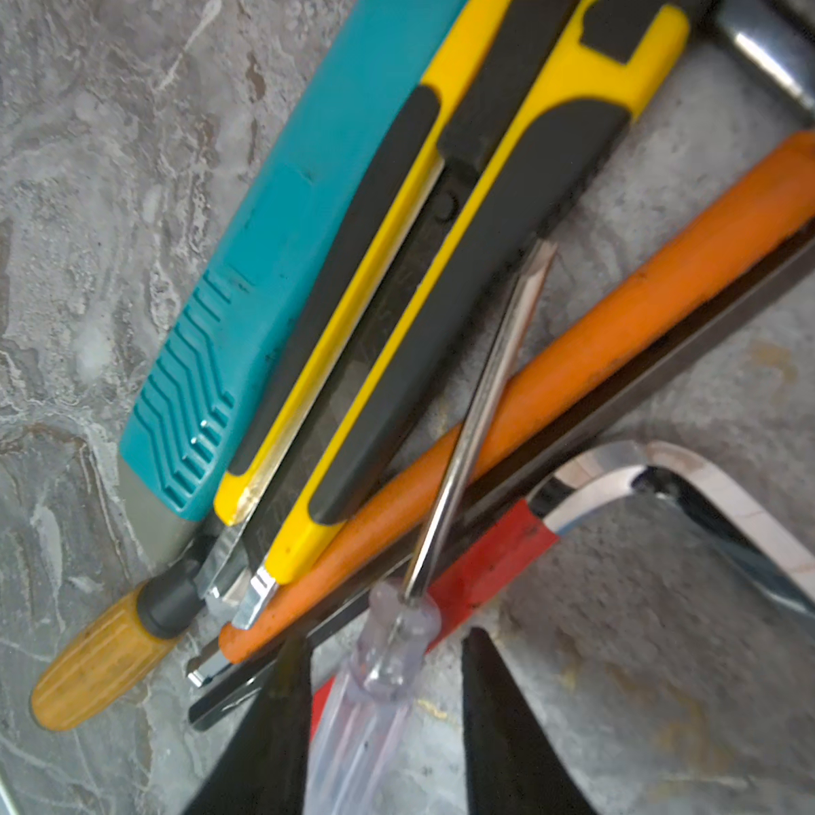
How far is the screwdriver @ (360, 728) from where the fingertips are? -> roughly 14 mm
